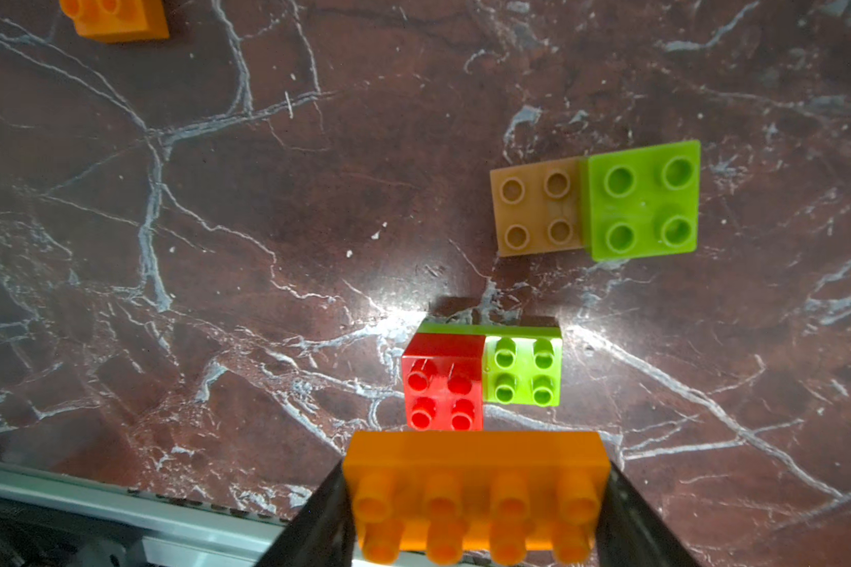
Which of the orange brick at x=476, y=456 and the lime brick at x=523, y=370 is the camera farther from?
lime brick
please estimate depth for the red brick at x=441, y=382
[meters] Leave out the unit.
0.138
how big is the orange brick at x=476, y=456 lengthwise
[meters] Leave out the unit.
0.058
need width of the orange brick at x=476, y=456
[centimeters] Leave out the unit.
2.8
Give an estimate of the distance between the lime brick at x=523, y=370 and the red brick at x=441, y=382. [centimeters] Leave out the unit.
3.6
